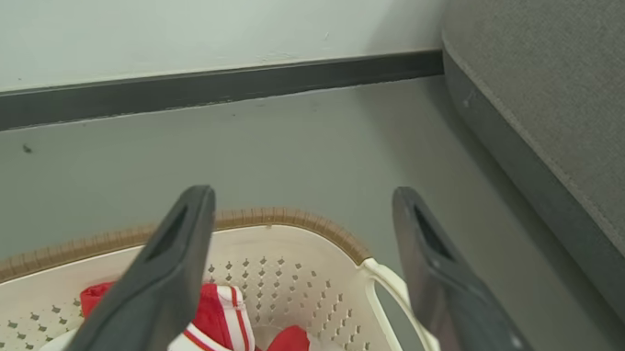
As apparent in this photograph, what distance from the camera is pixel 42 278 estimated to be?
0.247m

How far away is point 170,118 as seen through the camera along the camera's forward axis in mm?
523

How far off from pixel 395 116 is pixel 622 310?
12.98 inches

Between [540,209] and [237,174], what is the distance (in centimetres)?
32.3

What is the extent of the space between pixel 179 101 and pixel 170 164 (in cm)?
9.3

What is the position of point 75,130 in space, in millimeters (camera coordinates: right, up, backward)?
(-260, 51, -485)

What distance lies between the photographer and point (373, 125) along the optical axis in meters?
0.580

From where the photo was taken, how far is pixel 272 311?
1.158ft

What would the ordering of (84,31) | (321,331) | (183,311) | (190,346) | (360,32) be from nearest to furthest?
1. (183,311)
2. (190,346)
3. (321,331)
4. (84,31)
5. (360,32)

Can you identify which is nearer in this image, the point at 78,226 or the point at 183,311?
the point at 183,311

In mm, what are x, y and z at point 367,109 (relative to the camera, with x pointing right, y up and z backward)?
(75, 88, -598)

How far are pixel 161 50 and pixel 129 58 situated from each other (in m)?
0.035

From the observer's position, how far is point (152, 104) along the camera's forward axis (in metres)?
0.519

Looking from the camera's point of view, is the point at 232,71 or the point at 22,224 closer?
the point at 22,224

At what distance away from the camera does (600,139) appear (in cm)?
37.4

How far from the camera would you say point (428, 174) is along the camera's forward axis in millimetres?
544

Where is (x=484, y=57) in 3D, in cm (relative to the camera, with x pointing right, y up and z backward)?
(18.2, 12.4, -47.1)

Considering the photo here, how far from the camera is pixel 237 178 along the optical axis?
1.593ft

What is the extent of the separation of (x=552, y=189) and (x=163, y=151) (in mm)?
404

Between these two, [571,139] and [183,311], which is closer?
[183,311]

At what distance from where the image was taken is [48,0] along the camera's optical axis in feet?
1.301

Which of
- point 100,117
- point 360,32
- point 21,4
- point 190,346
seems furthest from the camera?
point 360,32

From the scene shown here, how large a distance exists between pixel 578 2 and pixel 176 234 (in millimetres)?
411
